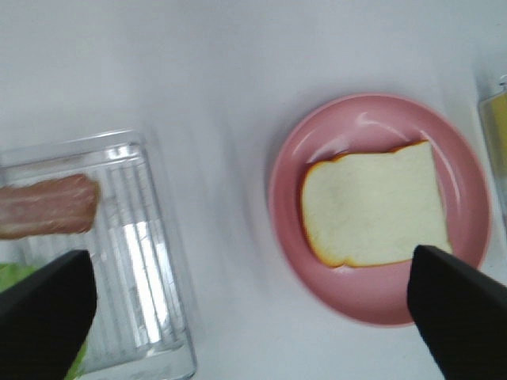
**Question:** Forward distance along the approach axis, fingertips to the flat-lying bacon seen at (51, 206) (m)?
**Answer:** 0.196 metres.

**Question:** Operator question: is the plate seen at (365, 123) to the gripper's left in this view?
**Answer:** No.

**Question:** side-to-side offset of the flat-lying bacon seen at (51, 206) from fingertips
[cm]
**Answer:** Left 16.3 centimetres.

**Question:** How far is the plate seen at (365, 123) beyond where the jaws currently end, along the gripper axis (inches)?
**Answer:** 10.3 inches.

